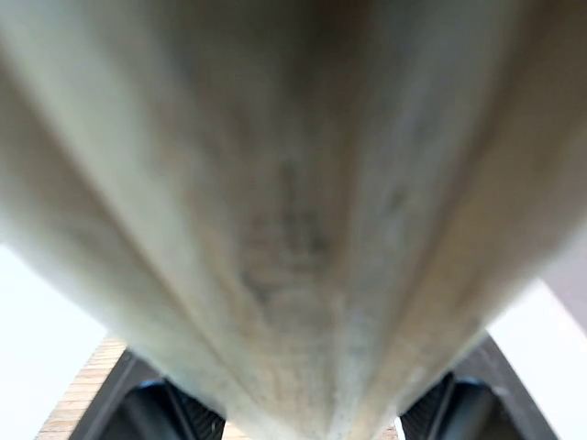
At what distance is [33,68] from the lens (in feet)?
0.197

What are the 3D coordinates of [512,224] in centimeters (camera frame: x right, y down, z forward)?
(4.6, -0.3, 6.2)

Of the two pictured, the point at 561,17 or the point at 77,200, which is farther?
the point at 77,200

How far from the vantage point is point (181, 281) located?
6.6 cm

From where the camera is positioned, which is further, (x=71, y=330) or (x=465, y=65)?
(x=71, y=330)

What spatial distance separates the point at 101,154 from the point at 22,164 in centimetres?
3.1

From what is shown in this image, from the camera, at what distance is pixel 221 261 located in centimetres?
6.2

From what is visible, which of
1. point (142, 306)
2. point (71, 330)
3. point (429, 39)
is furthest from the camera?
point (71, 330)

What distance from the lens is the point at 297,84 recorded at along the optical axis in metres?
0.050

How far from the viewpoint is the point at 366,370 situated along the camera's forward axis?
0.212 ft

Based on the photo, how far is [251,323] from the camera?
64 mm

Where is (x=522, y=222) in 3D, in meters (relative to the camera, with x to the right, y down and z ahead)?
(0.049, -0.004, 0.063)

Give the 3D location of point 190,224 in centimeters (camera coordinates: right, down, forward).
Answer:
(-2.5, -0.3, 6.1)

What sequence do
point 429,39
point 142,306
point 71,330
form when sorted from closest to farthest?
point 429,39 → point 142,306 → point 71,330

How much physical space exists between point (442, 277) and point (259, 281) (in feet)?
0.132

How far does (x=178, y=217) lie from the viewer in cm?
6.1

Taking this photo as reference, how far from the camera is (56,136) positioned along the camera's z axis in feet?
0.212

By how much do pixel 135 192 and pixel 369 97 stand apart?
0.173ft

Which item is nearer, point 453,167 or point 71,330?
point 453,167

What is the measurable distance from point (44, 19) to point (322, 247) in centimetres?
7.4

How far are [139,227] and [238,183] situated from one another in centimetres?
2.6

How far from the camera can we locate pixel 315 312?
2.44 inches
